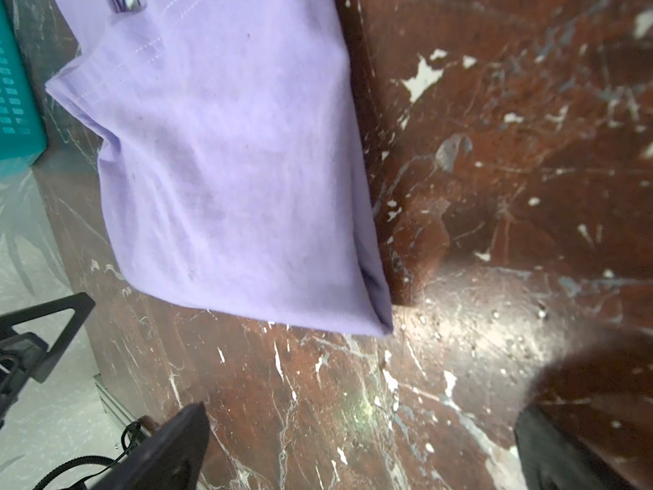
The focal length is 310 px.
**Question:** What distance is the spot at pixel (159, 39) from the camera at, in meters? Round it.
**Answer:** The camera is 0.17 meters from the spot at pixel (159, 39).

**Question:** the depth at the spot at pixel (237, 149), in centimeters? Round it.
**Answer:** It's roughly 14 centimeters from the lens.

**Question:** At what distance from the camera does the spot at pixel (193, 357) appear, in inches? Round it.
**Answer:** 11 inches.

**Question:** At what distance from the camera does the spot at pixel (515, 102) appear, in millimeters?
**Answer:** About 78 millimeters.

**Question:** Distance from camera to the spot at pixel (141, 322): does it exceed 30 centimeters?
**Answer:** yes

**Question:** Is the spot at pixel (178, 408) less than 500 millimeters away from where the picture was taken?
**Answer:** yes

